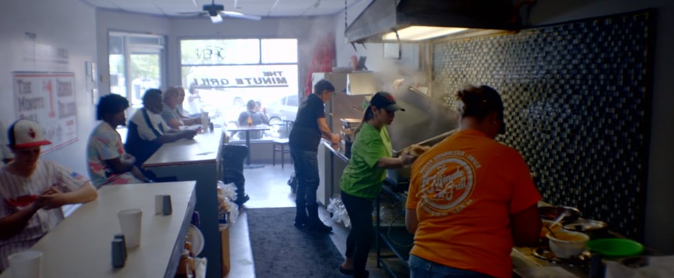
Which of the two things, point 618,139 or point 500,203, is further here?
point 618,139

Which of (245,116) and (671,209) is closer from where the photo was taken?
(671,209)

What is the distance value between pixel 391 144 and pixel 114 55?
6.24 meters

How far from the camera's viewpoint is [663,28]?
7.13ft

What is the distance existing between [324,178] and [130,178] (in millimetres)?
2633

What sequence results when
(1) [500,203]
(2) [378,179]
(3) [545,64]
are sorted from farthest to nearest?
1. (2) [378,179]
2. (3) [545,64]
3. (1) [500,203]

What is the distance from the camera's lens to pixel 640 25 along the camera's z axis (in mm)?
2265

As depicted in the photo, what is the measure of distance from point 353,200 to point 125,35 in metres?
6.70

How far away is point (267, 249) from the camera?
491 centimetres

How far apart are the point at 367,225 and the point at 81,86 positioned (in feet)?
17.0

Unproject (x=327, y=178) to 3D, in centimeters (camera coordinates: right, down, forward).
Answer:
(-11, 43, 592)

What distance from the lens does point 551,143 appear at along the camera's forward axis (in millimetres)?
2934

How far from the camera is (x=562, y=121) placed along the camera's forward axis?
2.81m

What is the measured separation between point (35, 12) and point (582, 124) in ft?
17.2

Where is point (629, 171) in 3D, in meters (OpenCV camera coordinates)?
(1.23, 0.14, 2.37)

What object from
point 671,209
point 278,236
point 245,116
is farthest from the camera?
point 245,116

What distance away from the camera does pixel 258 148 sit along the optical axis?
10.1 metres

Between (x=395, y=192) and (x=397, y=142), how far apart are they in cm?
50

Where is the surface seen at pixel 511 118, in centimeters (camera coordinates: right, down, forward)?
(104, -12, 334)

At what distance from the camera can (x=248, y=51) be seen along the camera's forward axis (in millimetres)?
10063

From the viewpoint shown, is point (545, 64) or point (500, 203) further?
point (545, 64)

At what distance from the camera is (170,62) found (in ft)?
31.9

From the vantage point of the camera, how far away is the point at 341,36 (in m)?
8.96
